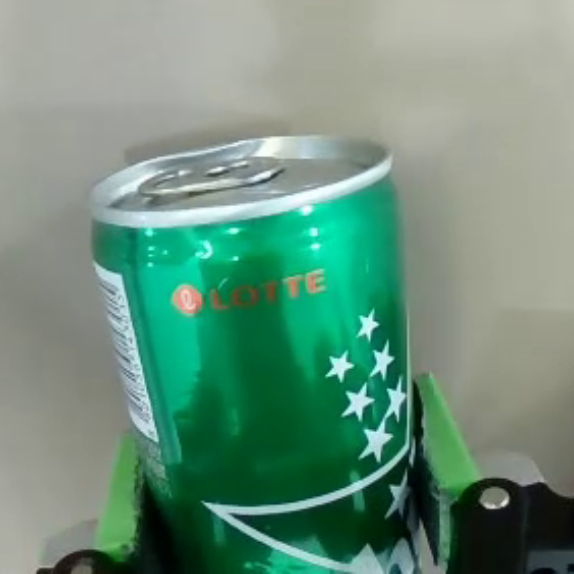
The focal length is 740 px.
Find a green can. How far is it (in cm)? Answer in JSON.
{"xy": [245, 255], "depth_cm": 10.3}
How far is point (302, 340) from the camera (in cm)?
10.7
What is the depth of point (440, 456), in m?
0.12
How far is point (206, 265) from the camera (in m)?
0.10
